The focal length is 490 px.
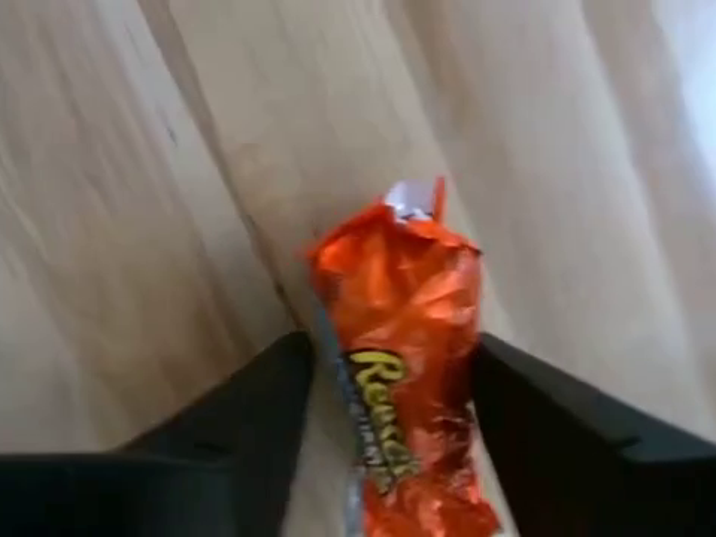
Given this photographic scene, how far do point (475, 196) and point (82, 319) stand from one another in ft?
0.251

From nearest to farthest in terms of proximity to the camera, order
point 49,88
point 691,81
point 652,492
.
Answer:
point 652,492 → point 49,88 → point 691,81

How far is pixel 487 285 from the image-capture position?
99 mm

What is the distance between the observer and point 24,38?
0.254 ft

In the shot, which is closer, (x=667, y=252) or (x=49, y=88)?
(x=49, y=88)

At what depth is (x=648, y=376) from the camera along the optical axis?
4.29 inches

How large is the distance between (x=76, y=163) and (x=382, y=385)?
0.064 meters

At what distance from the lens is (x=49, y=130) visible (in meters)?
0.080

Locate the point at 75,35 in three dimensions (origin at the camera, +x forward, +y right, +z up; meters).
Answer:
(0.079, -0.047, 0.039)

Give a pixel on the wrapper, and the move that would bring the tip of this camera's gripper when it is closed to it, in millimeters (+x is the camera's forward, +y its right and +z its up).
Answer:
(367, 403), offset (-26, -6, -4)

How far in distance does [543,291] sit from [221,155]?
69 millimetres

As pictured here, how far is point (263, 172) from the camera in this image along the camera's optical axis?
8.7cm

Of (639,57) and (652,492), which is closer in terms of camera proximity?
(652,492)

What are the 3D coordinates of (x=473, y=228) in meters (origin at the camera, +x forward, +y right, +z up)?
(0.096, 0.023, 0.008)

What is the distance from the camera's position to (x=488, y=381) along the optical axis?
91 millimetres

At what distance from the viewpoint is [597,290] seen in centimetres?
10.3

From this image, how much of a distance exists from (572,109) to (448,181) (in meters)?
0.029

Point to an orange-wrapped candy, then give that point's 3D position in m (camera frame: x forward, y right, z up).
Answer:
[399, 343], at (0.081, 0.007, -0.013)

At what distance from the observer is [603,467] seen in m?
0.061
